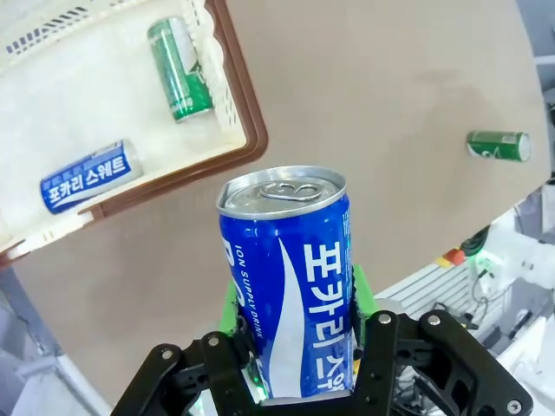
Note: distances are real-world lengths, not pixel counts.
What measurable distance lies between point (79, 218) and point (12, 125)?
288 mm

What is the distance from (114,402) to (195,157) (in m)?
0.472

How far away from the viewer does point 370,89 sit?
1.497 feet

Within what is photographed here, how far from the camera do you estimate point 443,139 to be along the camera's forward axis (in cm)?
51.2

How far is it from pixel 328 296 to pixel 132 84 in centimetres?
38.6

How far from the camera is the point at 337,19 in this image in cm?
41.8

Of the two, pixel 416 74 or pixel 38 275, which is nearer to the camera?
pixel 38 275

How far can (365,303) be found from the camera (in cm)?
12.1

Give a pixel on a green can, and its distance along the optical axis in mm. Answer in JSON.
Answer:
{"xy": [179, 69], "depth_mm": 337}

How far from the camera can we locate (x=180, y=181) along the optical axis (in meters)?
0.216

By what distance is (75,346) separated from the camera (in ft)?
1.363

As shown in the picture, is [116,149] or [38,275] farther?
[38,275]

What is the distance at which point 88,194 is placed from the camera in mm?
335

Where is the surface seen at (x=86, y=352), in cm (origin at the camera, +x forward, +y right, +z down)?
(42.2, -32.3, 23.3)

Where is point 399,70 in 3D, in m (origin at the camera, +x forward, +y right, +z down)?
(0.462, 0.202, -0.238)

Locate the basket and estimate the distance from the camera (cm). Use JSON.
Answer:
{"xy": [246, 131], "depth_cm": 22.6}

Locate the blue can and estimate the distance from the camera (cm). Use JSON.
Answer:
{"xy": [291, 277], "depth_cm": 10.7}

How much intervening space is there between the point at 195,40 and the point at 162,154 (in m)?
0.155

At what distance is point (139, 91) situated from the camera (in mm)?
368
